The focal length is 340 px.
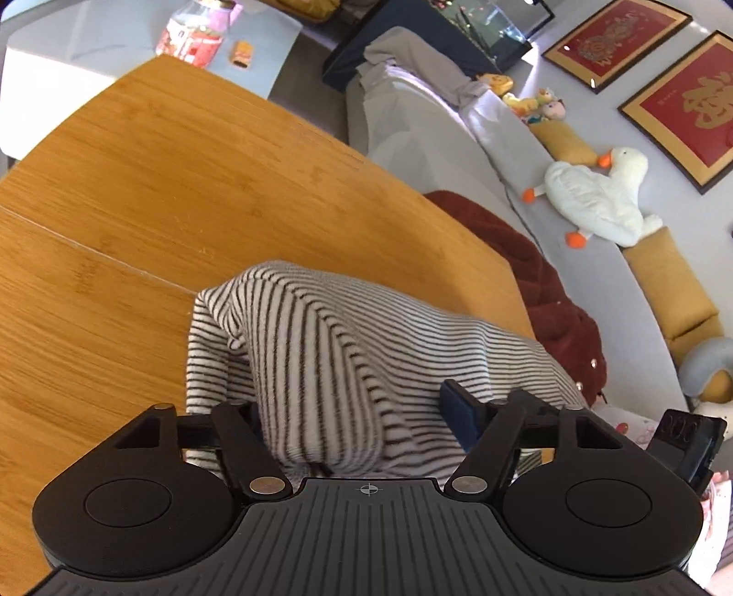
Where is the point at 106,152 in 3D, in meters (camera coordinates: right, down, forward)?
(-0.173, -0.100, 0.162)

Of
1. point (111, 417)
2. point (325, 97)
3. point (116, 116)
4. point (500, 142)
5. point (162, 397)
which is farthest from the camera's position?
point (325, 97)

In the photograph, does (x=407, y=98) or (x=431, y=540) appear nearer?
(x=431, y=540)

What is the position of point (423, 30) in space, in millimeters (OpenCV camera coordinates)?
(367, -1756, 1674)

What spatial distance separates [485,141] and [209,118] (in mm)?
1706

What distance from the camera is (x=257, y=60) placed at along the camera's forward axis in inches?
24.83

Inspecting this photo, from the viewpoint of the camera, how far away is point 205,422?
0.083 metres

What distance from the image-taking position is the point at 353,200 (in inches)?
12.67

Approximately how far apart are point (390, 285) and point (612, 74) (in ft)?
6.960

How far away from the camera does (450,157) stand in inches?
40.94

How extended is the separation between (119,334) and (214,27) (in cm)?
58.0

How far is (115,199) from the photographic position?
15.6cm

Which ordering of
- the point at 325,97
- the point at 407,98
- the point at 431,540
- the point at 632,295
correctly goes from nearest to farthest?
the point at 431,540
the point at 632,295
the point at 407,98
the point at 325,97

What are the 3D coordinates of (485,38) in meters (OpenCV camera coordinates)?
(0.860, -1.917, 1.824)

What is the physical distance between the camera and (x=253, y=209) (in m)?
0.229

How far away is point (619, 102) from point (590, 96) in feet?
0.701

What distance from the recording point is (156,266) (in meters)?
0.159

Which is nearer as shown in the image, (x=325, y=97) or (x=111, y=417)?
(x=111, y=417)

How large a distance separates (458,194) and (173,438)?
2.678ft

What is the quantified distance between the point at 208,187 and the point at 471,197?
84.0cm

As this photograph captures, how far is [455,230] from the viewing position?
457mm

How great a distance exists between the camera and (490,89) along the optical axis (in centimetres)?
178.0

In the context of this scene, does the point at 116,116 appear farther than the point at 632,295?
No
